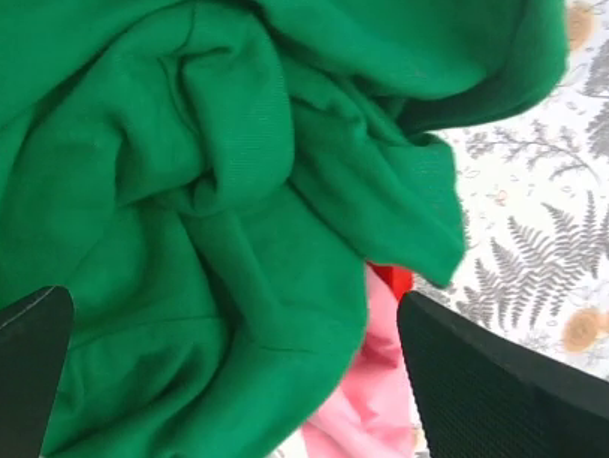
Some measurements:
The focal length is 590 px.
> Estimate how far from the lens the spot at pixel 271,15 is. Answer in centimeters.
approximately 16.9 centimeters
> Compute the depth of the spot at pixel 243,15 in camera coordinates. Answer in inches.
approximately 6.6 inches
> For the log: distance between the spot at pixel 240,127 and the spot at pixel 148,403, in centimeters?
approximately 10.3 centimeters
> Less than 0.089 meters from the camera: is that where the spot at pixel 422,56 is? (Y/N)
N
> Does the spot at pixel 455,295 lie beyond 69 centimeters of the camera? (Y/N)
N
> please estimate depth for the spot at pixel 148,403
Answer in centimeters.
approximately 20.3 centimeters
